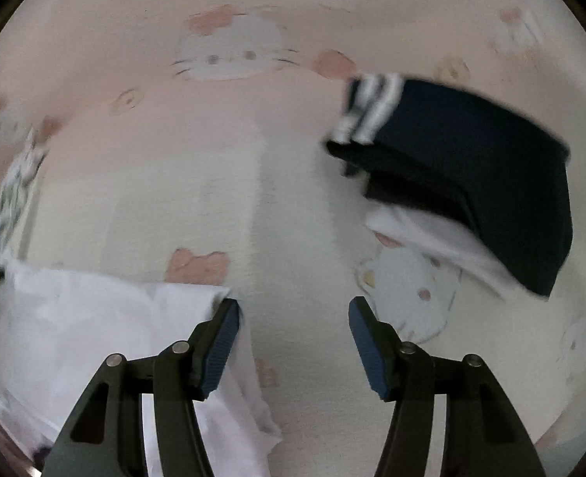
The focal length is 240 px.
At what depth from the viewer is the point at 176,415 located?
44 mm

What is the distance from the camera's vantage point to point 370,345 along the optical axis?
0.271 feet

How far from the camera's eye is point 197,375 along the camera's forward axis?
6.4 centimetres

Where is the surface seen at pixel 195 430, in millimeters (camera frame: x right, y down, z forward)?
(-25, 48, 42)

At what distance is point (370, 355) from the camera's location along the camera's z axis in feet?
0.261

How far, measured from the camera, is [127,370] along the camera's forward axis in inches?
2.36

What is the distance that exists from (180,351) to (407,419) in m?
0.076

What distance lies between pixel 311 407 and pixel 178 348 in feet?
0.436

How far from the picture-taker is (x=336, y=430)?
0.472 feet

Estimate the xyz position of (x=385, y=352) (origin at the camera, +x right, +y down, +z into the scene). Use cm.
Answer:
(3.3, 4.0, 7.4)

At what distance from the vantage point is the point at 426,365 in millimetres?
63

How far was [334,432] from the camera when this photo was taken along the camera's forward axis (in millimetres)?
143

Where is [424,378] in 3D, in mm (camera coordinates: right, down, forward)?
(41, 44, 57)

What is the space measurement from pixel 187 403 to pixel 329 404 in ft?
0.478

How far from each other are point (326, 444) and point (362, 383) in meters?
0.061

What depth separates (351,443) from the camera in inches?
5.42

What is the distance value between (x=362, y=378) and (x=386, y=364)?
121mm

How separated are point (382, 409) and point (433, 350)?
0.069 m
